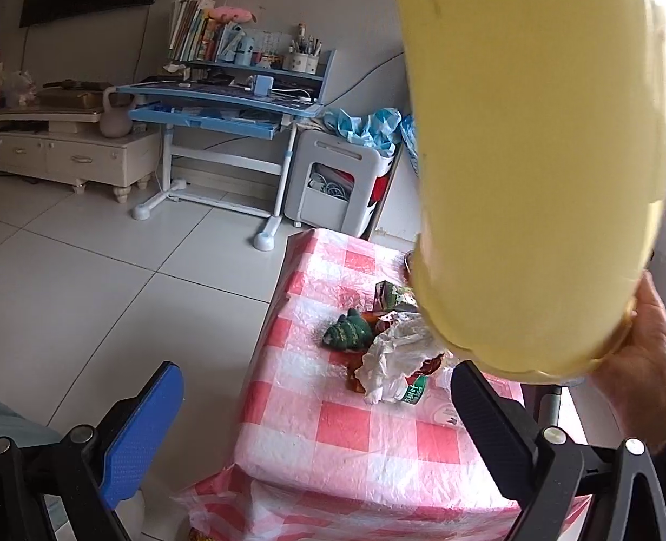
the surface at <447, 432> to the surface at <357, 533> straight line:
6.2 inches
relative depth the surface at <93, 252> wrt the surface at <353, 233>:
-15.5 inches
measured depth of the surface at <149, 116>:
37.0 inches
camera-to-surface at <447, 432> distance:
13.3 inches
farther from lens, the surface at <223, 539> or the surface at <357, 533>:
the surface at <223, 539>
